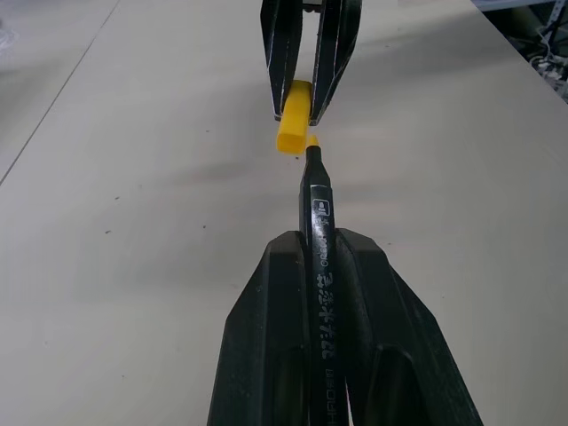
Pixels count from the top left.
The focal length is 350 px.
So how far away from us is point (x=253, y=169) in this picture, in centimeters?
Approx. 21.3 centimeters.
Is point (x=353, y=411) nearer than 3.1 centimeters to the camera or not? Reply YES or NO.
NO.
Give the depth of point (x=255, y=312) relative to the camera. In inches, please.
Approx. 2.6 inches.
